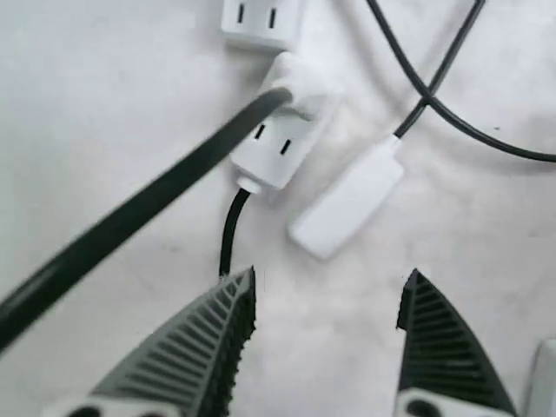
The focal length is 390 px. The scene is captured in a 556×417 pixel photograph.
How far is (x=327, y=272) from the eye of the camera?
18.8 centimetres

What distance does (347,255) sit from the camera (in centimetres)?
18.5

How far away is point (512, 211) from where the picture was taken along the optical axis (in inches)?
6.76

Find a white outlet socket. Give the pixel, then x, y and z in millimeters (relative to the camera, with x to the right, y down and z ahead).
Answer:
(276, 150), at (-1, -24, 164)

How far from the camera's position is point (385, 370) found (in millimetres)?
199

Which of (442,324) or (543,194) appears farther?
(543,194)

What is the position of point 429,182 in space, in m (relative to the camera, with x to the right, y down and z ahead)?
(0.066, -0.012, 0.172)

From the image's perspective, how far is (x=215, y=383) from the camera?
85mm

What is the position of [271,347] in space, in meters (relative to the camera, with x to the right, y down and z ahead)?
(-0.004, 0.071, 0.203)

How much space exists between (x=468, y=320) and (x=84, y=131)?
20.1 cm

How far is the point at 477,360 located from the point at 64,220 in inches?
7.39

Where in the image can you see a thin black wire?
(452,122)

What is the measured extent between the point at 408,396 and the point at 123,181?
0.157 metres

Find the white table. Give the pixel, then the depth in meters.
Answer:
[105,104], 0.178 meters

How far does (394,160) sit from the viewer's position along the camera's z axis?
167 mm

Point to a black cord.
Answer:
(228,239)

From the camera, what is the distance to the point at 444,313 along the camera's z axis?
10.3 cm

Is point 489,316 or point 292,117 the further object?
point 489,316

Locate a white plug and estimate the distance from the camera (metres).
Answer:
(347, 202), 0.169 metres

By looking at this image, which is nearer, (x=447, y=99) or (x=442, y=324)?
(x=442, y=324)

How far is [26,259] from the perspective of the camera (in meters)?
0.204

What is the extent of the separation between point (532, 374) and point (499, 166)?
0.107m
